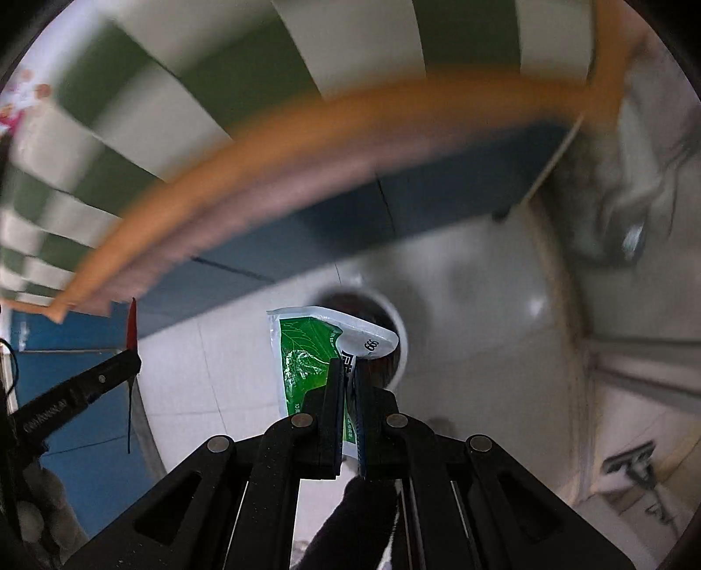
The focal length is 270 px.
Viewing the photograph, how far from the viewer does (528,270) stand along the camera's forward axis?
65.3 cm

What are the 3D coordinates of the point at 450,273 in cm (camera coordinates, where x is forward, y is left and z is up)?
(72.1, -28.8, 7.7)

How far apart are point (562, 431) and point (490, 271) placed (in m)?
0.563

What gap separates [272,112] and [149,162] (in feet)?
0.361

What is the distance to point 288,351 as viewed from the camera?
148 millimetres

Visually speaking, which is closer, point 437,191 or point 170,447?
point 437,191

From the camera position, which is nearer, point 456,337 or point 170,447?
point 456,337

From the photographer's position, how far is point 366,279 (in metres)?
0.787

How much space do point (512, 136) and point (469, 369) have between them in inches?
23.20

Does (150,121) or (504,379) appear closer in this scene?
(150,121)

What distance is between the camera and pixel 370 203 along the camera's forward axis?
0.437 m

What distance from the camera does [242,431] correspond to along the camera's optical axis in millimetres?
864

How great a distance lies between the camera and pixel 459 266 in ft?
2.340

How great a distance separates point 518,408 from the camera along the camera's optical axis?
63.0 cm

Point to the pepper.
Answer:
[132, 326]

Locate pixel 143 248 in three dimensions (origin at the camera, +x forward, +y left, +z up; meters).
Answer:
(0.256, 0.241, 0.063)

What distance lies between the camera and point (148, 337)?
1.050 meters

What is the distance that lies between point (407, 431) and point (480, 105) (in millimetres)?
224
